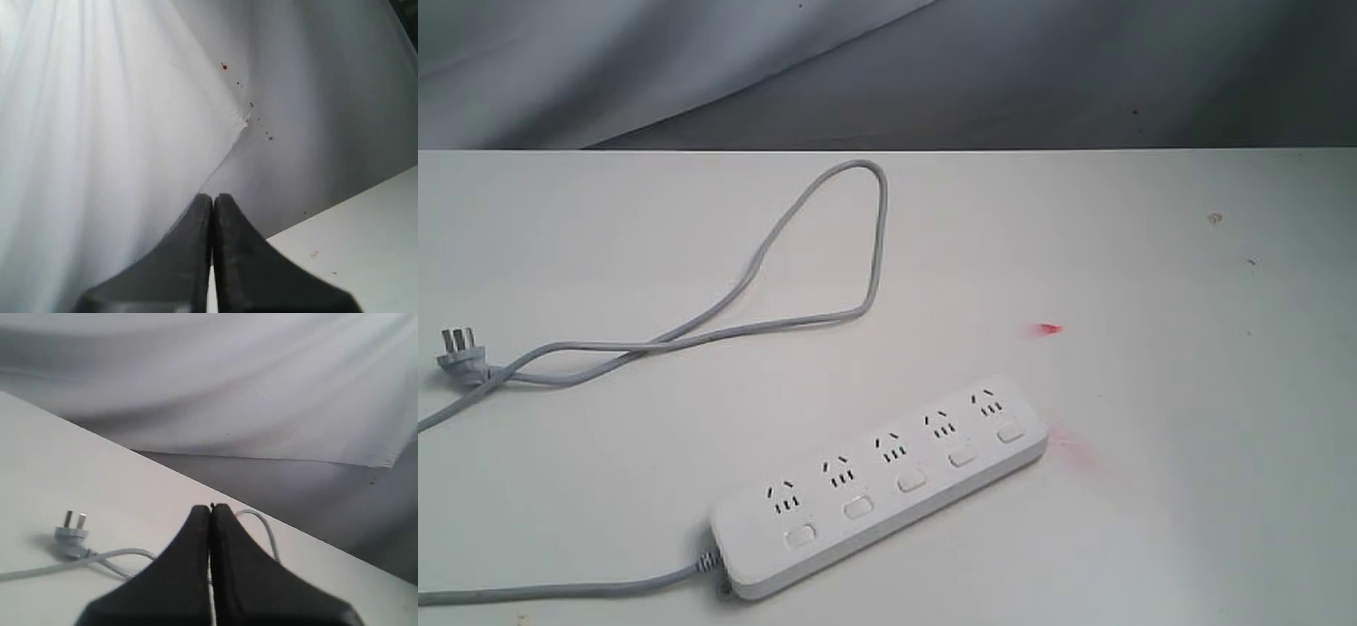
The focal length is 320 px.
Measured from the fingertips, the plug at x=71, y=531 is 11.7 in away.
